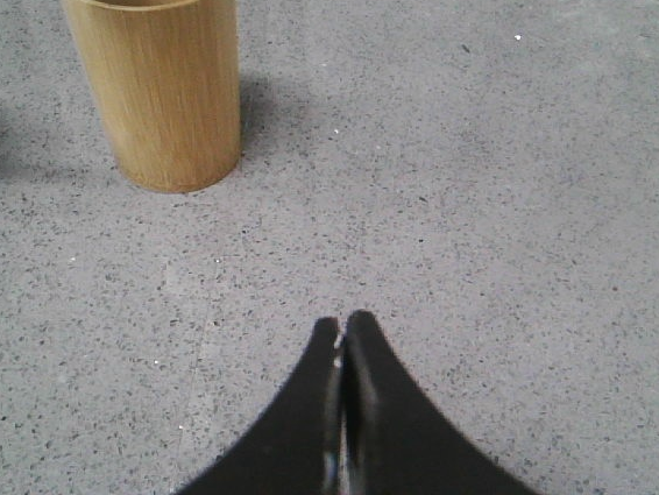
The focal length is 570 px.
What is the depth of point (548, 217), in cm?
37.1
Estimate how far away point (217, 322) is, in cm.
30.1
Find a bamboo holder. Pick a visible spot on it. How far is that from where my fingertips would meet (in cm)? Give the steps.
Where the fingertips would meet: pixel (357, 359), depth ~ 11.7 cm
Bamboo holder: pixel (172, 23), depth ~ 26.3 cm
Forward = object depth - fingertip depth = 26.3 - 11.7 = 14.6 cm
Right of the fingertips ~ -8.0 cm
Down from the fingertips ~ -11.3 cm
Distance = sqrt(forward**2 + right**2 + down**2) = sqrt(14.6**2 + (-8.0)**2 + (-11.3)**2) = 20.1 cm
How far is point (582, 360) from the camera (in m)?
0.31
